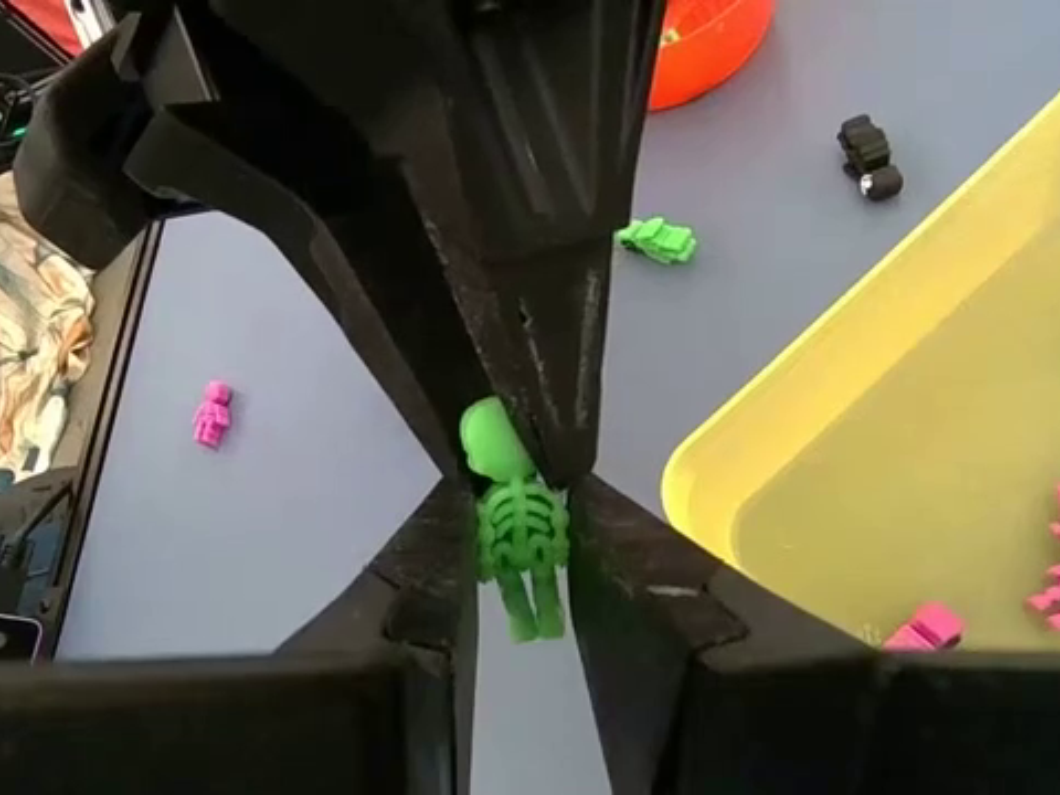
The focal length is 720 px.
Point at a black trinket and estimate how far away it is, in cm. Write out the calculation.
Pixel: (871, 153)
Opposite edges: (851, 117), (883, 200)
Span in pixels = sqrt((883 - 851)^2 + (200 - 117)^2) = 89 px
True span ≈ 3.6 cm
Distance from the camera = focal length * true span / span in pixels = 720 * 3.6 / 89 = 29.1 cm
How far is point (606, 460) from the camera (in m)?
0.287
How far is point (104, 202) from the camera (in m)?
0.137
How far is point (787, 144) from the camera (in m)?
0.305
